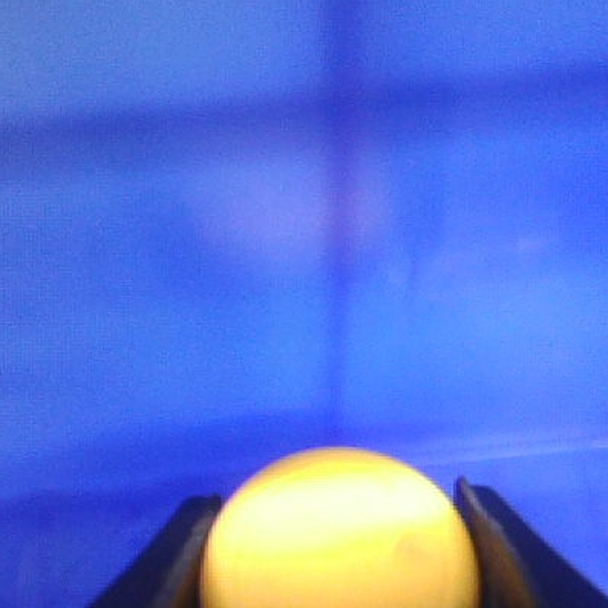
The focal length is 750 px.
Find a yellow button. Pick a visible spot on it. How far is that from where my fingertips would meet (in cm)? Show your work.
Where the fingertips would meet: pixel (343, 552), depth: about 11.7 cm
Yellow button: pixel (340, 576), depth: about 9.1 cm
Ahead = object depth - fingertip depth = 9.1 - 11.7 = -2.6 cm
Right of the fingertips: about -0.1 cm
Down from the fingertips: about -0.4 cm
Straight-line distance = sqrt(ahead^2 + right^2 + down^2) = sqrt((-2.6)^2 + (-0.1)^2 + (-0.4)^2) = 2.6 cm
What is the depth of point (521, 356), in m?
0.150
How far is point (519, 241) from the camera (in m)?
0.112
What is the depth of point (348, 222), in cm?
9.8
